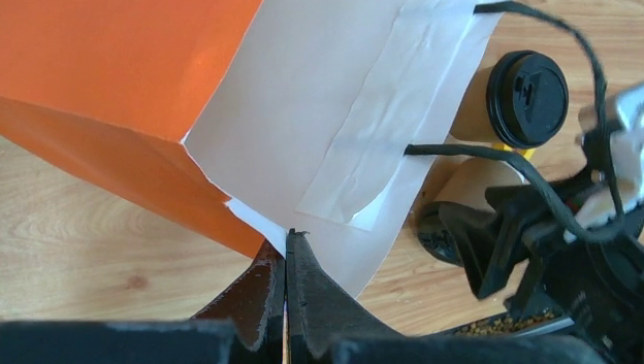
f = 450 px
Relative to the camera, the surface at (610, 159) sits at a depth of 22.1 centimeters.
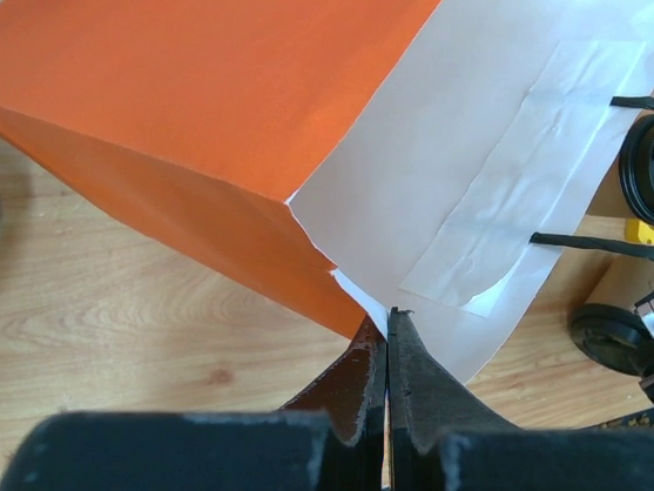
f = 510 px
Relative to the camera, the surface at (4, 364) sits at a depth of 33.7 centimeters.
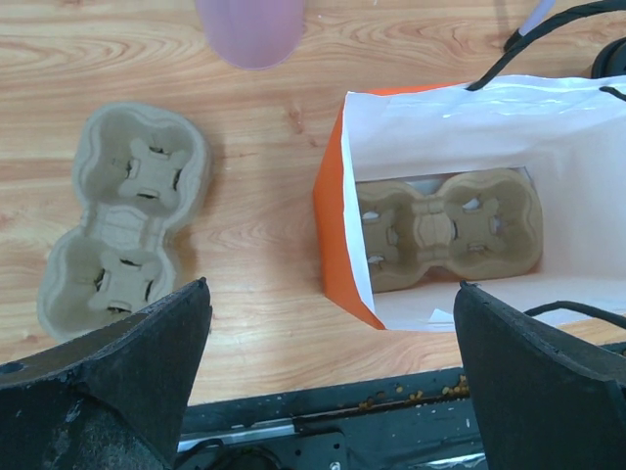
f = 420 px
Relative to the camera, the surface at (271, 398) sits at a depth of 44.6 centimeters.
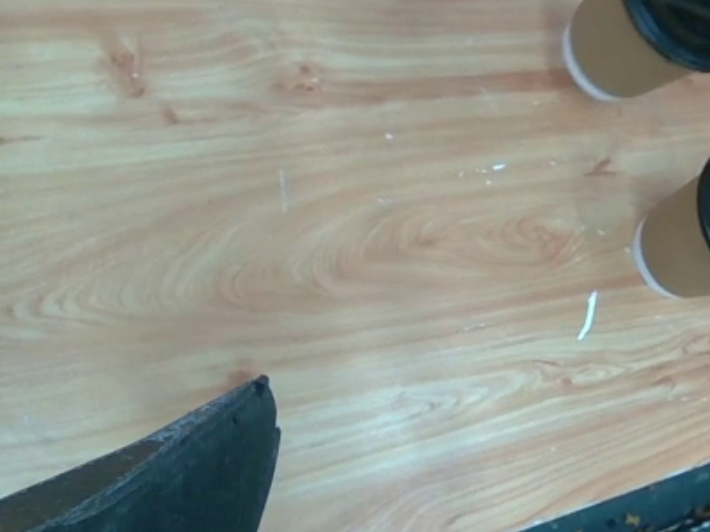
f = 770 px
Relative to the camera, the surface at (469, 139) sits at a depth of 46.6 centimeters.
